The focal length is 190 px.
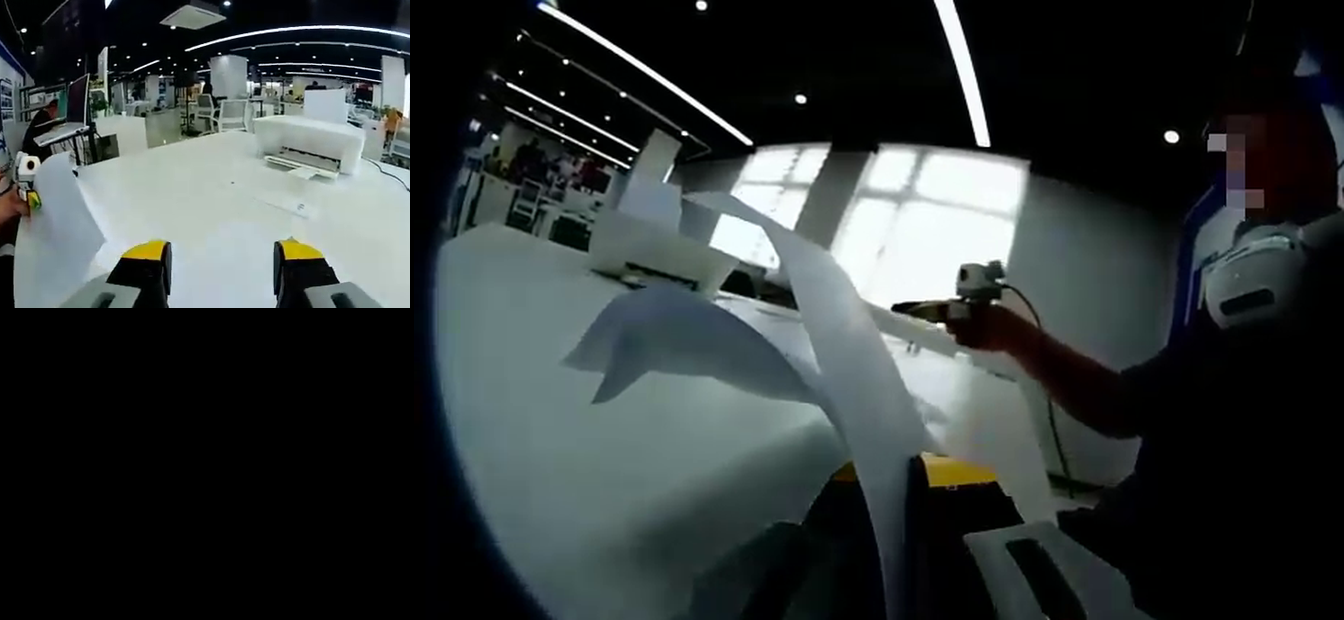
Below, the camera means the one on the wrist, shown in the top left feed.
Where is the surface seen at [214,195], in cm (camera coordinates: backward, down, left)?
(-46.2, 10.4, -2.2)

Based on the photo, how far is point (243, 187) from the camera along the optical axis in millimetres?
494

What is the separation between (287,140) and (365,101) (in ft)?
18.897

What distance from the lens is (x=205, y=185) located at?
0.521m

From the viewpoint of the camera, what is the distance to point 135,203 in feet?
1.414

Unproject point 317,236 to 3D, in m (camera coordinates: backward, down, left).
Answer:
(-0.285, 0.155, -0.206)

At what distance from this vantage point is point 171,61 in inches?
213.83

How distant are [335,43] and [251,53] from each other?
274.3cm

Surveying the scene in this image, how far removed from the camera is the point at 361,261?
0.195 metres

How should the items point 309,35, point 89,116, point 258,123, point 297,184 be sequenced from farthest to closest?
point 309,35
point 89,116
point 258,123
point 297,184

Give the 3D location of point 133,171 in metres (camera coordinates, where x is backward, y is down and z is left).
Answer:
(-0.622, 0.059, 0.247)

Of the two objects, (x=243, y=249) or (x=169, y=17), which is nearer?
(x=243, y=249)

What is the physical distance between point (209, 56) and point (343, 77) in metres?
4.463

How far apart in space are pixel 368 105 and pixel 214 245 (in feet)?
20.551

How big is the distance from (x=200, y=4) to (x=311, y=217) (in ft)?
11.227

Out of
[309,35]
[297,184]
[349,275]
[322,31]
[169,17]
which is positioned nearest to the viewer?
[349,275]

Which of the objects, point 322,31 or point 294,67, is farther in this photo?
point 294,67

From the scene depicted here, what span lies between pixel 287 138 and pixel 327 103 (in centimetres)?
32.4

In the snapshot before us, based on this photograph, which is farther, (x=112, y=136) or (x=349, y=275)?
(x=112, y=136)

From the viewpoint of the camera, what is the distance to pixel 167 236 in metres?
0.324

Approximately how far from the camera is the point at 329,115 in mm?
716

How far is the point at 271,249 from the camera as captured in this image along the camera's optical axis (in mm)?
277

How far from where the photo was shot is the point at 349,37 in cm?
300.1
